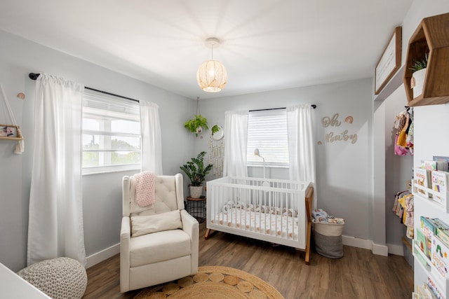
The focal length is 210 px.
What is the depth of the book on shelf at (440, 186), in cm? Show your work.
Opposite edges: (440, 171), (440, 203)
Physical size ≈ 13.4 cm
Size in the image = 203 - 171 = 32 px
Depth = focal length * physical size / size in the image = 210 * 13.4 / 32 = 87.9 cm
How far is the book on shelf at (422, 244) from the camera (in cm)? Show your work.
Opposite edges: (417, 228), (430, 258)
Physical size ≈ 15.6 cm
Size in the image = sqrt((430 - 417)^2 + (258 - 228)^2) = 33 px
Depth = focal length * physical size / size in the image = 210 * 15.6 / 33 = 99.3 cm
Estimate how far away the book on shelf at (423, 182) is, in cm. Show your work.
Opposite edges: (420, 167), (423, 196)
Physical size ≈ 13.7 cm
Size in the image = sqrt((423 - 420)^2 + (196 - 167)^2) = 29 px
Depth = focal length * physical size / size in the image = 210 * 13.7 / 29 = 99.2 cm
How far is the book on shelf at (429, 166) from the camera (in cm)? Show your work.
Opposite edges: (421, 165), (436, 165)
Physical size ≈ 7.2 cm
Size in the image = 436 - 421 = 15 px
Depth = focal length * physical size / size in the image = 210 * 7.2 / 15 = 100.8 cm
